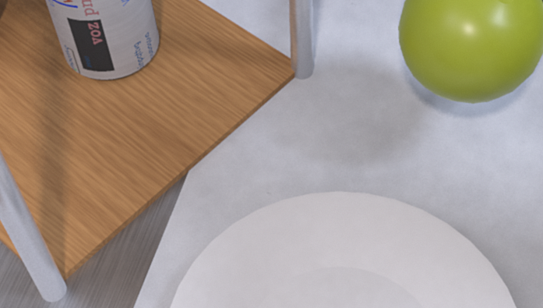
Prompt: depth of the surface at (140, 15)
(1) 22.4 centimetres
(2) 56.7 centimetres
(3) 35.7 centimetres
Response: 2

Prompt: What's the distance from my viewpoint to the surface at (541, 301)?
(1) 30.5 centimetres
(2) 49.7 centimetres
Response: 2

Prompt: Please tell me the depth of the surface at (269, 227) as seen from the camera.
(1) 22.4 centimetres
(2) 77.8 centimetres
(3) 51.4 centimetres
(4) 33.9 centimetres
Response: 3

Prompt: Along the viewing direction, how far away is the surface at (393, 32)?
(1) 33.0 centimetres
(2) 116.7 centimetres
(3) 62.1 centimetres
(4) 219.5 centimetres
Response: 3

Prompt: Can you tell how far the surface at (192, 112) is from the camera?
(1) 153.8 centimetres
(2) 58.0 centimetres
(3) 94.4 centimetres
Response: 2

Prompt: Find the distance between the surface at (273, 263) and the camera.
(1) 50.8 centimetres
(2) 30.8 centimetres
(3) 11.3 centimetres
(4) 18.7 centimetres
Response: 1

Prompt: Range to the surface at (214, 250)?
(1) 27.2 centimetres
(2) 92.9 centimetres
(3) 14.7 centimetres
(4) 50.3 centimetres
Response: 4

